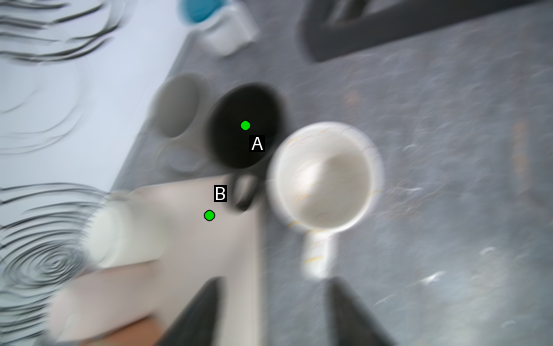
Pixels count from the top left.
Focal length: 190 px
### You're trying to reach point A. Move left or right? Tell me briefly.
Left for point A.

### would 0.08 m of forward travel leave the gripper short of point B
Yes

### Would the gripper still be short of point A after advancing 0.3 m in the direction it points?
No

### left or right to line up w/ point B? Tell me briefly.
Confirmed: left.

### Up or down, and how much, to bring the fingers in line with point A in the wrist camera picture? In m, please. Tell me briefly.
Go 0.030 m up.

